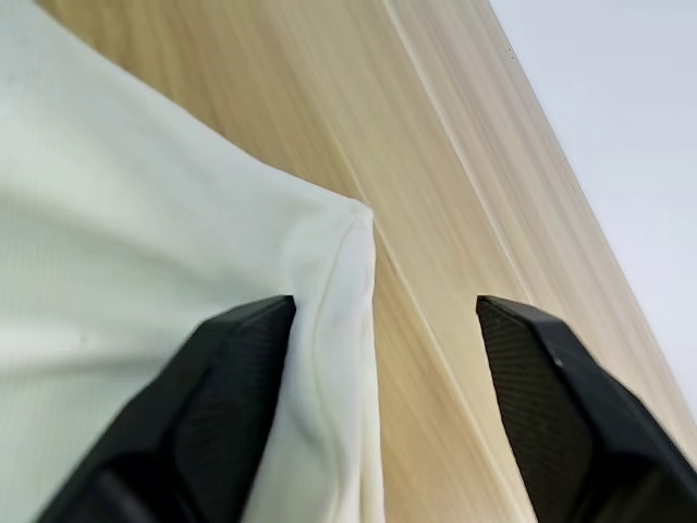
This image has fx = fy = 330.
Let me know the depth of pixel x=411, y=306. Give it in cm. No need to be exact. 16 centimetres
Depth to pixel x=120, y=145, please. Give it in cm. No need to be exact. 10 centimetres
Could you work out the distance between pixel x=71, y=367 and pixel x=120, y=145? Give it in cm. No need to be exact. 6 centimetres
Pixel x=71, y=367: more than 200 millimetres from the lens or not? no
